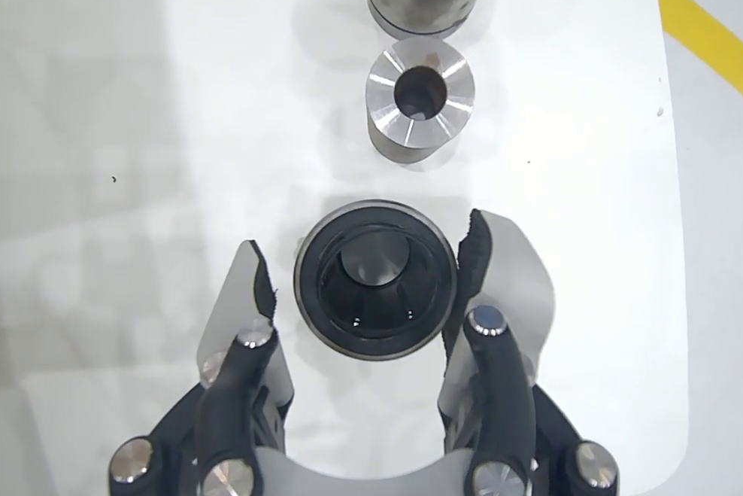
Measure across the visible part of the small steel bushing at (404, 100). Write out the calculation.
Real size ≈ 3.7 cm
Opposite edges: (365, 100), (474, 100)
Size in the image = 474 − 365 = 109 px
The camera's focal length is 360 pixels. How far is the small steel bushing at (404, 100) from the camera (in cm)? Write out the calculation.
Distance = focal length × real size / size in the image = 360 × 3.7 / 109 = 12.2 cm
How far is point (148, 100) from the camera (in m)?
0.171
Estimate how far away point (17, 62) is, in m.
0.169
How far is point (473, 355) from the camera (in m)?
0.080
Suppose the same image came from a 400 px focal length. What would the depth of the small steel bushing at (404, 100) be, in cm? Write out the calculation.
Distance = focal length × real size / size in the image = 400 × 3.7 / 109 = 13.6 cm
